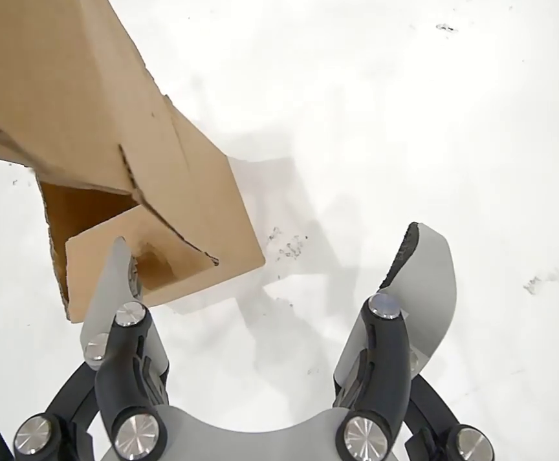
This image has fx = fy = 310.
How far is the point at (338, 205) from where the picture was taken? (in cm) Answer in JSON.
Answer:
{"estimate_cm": 19.3}
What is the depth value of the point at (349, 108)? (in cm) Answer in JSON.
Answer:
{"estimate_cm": 19.8}
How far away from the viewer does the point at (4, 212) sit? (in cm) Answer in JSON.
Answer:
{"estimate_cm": 25.3}
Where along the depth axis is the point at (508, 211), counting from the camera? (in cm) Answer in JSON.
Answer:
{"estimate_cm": 17.3}
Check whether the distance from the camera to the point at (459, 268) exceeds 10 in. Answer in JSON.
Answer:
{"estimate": false}
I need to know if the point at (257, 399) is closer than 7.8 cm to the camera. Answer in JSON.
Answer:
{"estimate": false}
